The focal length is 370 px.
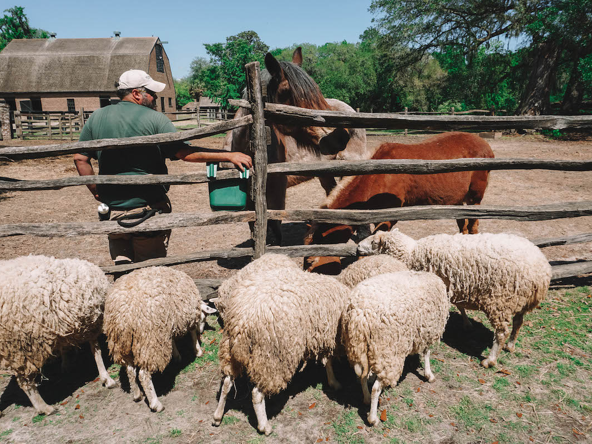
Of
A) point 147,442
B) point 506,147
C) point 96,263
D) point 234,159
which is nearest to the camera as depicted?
point 147,442

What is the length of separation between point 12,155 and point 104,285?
1.76 metres

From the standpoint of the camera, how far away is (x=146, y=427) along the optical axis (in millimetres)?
3227

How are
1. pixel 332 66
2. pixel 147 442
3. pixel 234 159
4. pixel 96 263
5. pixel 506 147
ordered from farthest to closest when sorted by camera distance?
1. pixel 332 66
2. pixel 506 147
3. pixel 96 263
4. pixel 234 159
5. pixel 147 442

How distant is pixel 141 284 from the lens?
351cm

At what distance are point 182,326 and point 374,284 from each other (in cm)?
198

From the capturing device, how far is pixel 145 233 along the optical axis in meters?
4.44

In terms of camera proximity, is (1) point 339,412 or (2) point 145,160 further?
(2) point 145,160

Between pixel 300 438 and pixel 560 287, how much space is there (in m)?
4.76

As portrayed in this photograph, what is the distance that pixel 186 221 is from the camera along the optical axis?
432 centimetres

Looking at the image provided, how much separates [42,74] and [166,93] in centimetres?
1323

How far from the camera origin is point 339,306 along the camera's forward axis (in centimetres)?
349

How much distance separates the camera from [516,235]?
451 cm

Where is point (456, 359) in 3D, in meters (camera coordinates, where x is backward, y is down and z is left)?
(-4.00, 1.52, -1.78)

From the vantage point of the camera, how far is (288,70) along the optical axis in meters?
5.53

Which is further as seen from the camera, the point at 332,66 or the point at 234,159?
the point at 332,66

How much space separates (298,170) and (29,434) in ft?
11.8

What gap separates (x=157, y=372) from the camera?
13.1 ft

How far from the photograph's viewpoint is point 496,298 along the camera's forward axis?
149 inches

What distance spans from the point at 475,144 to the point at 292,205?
5.08 m

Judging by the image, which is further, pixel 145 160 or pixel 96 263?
pixel 96 263

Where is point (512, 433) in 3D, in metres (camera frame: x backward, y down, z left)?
(-3.03, 1.78, -1.84)

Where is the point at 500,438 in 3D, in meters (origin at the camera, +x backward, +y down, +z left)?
(-2.99, 1.80, -1.70)
